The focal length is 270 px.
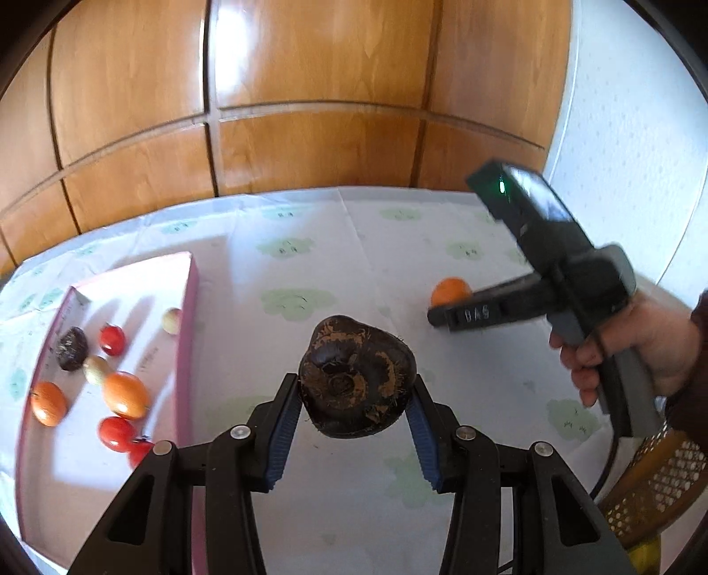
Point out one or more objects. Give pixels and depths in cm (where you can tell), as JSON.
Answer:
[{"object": "pink box", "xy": [188, 354], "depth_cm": 19.0}, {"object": "dark fruit", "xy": [72, 348]}]

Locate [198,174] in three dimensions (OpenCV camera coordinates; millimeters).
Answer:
(-284, -246, 401)

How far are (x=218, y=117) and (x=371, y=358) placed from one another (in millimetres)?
484

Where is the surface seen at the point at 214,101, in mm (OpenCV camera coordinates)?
(-234, -351, 318)

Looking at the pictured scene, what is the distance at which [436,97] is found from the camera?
0.383 m

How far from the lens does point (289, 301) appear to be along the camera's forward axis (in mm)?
258

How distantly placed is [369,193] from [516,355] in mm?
361

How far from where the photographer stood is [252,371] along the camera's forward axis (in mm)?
199

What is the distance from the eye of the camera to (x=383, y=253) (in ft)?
1.076

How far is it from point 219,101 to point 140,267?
1.027 feet

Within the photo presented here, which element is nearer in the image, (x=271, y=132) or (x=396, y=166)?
(x=271, y=132)

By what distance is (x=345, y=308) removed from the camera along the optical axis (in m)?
0.258

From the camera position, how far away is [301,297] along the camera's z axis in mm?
264

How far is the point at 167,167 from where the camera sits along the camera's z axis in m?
0.367

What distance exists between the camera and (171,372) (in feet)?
0.596

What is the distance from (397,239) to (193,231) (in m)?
0.294

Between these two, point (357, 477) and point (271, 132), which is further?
point (271, 132)
